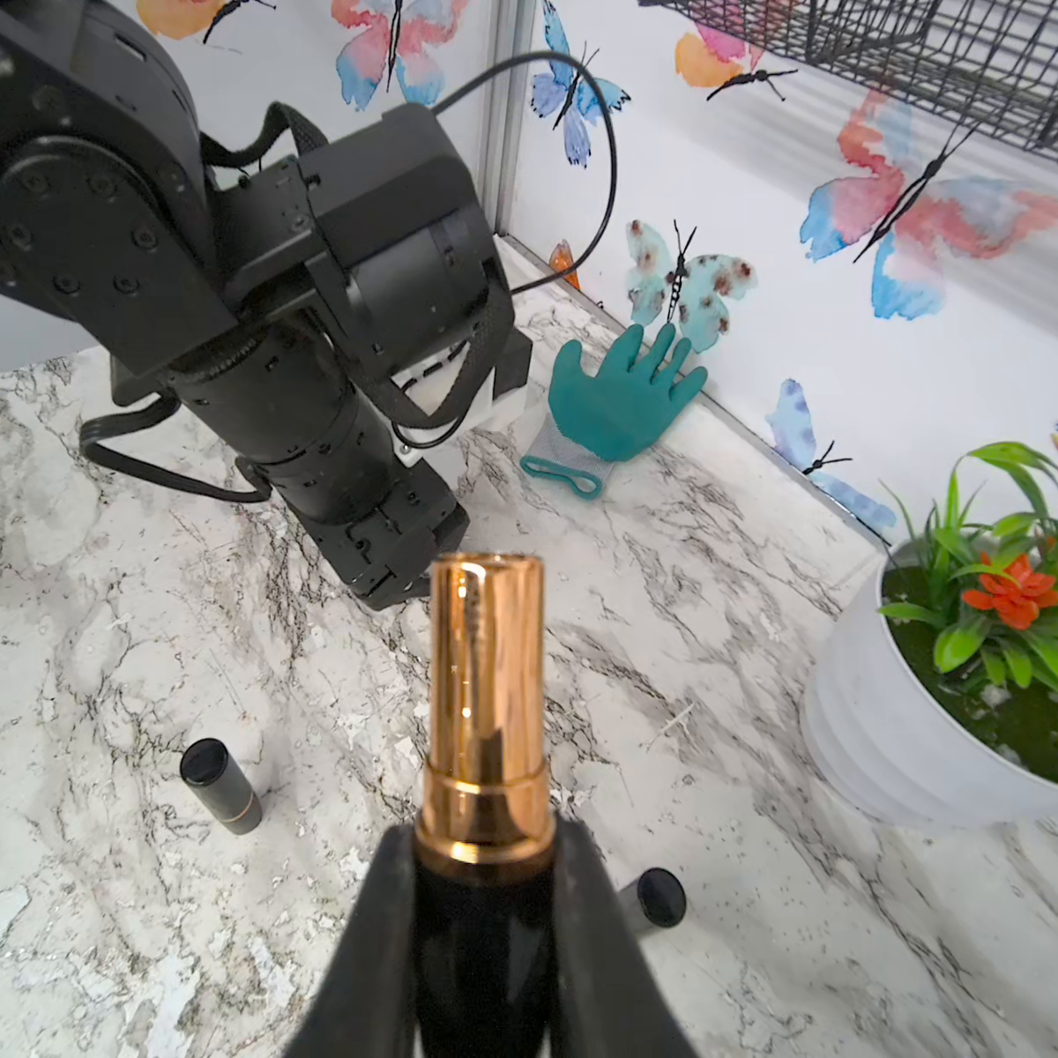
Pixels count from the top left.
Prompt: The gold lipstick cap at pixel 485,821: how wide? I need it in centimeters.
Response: Probably around 1.4 cm.

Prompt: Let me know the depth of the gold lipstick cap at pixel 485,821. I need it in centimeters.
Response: I'd estimate 7.5 cm.

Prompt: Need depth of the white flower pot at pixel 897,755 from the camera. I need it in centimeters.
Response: I'd estimate 28.1 cm.

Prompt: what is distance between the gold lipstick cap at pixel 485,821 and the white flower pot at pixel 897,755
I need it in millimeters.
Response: About 295 mm, straight-line.

